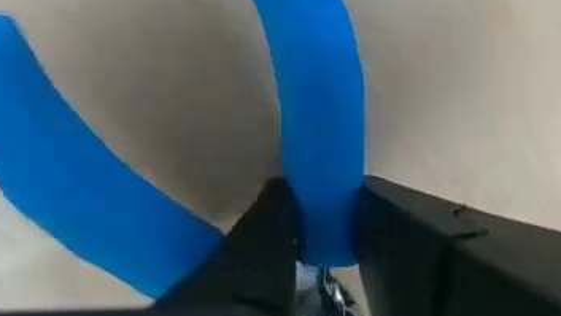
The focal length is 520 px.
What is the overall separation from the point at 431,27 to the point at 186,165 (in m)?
0.057

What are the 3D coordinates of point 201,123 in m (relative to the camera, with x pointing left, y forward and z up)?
(0.016, 0.106, 0.007)

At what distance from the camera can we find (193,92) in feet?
0.336

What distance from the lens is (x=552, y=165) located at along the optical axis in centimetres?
11.8

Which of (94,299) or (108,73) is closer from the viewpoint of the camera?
(108,73)

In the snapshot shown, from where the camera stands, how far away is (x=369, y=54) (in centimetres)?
10.2

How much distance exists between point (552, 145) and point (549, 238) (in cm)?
5.8

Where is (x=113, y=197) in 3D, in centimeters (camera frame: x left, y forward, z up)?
(2.8, 8.8, -0.7)

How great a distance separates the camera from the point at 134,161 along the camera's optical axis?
109mm

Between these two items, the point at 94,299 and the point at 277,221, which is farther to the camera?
the point at 94,299

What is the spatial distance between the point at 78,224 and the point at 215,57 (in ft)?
0.128

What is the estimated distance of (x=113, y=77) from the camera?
0.327ft

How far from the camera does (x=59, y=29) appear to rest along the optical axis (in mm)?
94

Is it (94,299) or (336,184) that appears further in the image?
(94,299)

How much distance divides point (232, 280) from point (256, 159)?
0.156 ft

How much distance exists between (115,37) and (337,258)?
6.1 centimetres

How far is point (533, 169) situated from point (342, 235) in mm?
49

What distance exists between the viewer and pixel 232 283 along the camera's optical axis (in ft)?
0.213

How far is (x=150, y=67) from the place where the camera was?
99 mm

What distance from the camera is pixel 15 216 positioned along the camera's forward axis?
0.112 m

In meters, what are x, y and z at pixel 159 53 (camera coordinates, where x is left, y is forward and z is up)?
(0.023, 0.098, 0.020)
